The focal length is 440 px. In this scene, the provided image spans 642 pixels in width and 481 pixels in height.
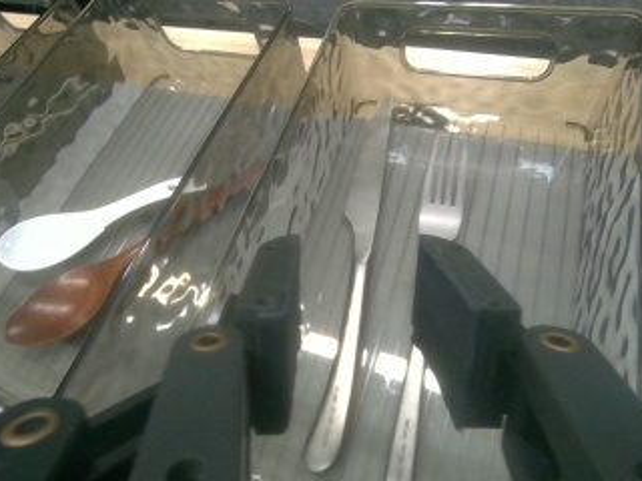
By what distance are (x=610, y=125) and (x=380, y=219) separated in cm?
12.9

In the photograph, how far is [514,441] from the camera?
70mm

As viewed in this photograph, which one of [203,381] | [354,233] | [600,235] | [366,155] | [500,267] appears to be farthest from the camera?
[366,155]

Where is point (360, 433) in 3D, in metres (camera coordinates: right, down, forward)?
(0.019, 0.093, 0.209)

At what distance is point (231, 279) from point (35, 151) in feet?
0.64

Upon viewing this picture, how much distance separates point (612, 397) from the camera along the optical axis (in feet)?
0.19

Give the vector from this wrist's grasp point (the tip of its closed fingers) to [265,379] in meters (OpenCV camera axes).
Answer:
(-0.017, 0.016, -0.041)

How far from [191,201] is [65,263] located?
0.13 metres

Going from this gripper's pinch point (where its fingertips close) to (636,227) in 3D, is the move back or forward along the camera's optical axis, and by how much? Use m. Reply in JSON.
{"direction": "forward", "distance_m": 0.047}

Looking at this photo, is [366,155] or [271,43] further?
[366,155]

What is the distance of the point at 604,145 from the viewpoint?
228 millimetres

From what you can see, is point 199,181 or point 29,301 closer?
point 199,181

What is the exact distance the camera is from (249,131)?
0.808ft

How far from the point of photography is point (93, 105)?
31.8 cm

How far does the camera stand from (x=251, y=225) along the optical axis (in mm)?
195

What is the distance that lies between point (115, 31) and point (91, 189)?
4.66 inches

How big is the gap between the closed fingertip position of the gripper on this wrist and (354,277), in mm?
133

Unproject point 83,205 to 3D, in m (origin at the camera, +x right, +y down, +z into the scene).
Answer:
(-0.169, -0.025, 0.309)

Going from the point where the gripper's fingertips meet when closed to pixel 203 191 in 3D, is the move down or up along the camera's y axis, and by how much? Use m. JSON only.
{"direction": "up", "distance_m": 0.031}

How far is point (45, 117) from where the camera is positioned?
0.940ft

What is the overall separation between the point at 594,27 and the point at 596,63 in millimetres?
21

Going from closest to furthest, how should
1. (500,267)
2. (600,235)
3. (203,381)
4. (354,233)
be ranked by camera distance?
1. (203,381)
2. (600,235)
3. (500,267)
4. (354,233)

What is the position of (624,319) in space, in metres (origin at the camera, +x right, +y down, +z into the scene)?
(0.107, 0.028, 0.153)

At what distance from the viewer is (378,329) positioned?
0.756ft

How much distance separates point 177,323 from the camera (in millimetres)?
224

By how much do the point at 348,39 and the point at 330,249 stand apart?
0.13 meters
